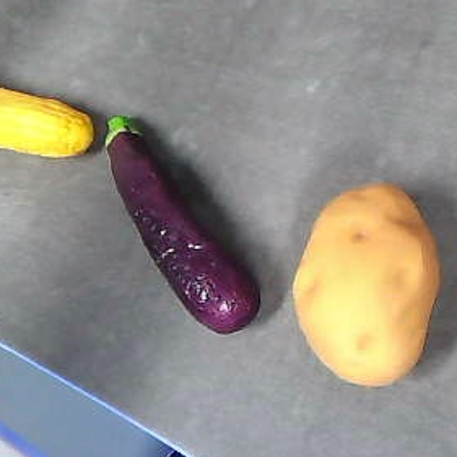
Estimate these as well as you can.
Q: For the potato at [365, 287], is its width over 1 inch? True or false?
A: true
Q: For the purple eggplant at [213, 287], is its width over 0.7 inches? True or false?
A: true
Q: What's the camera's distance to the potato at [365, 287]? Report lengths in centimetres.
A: roughly 31.9 centimetres
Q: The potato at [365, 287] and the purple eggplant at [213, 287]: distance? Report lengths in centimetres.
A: roughly 8.8 centimetres
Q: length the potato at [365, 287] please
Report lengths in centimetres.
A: roughly 9.1 centimetres
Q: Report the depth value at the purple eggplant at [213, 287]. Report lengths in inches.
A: roughly 14.7 inches
